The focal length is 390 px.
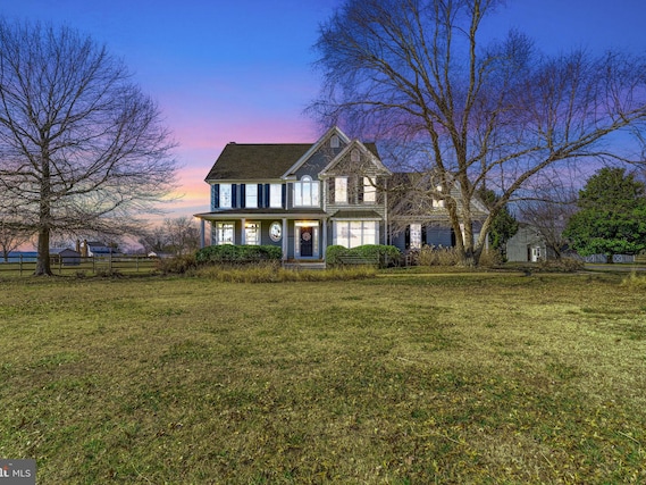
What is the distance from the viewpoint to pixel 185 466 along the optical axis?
2.52 metres

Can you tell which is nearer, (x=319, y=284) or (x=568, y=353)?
(x=568, y=353)

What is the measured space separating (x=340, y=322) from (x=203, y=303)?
3.88m

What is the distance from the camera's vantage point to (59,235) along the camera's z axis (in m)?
17.5

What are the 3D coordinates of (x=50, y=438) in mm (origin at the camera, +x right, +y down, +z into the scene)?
(-2032, 1464, 2867)

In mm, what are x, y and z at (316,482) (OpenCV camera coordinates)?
(-43, 1471, 2375)

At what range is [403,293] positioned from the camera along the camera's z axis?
11.2 m

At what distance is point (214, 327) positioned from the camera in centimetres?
658

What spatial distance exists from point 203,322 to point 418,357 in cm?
404

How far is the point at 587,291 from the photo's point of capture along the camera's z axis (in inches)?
441

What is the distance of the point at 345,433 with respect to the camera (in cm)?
291

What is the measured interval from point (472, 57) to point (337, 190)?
9405 mm

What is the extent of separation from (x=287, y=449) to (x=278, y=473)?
26cm

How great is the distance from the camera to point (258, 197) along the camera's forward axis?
938 inches

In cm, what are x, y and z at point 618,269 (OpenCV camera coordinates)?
(1431, 132, 1886)

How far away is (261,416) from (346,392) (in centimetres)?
88

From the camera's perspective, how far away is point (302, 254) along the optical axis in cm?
2324

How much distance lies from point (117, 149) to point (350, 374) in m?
17.1

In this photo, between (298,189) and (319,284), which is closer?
(319,284)

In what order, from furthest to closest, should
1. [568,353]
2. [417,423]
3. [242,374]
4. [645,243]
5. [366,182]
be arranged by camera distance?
[645,243]
[366,182]
[568,353]
[242,374]
[417,423]

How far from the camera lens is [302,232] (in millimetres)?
23210

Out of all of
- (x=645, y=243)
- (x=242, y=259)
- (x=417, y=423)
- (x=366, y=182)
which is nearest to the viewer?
(x=417, y=423)

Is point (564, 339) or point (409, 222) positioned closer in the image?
point (564, 339)
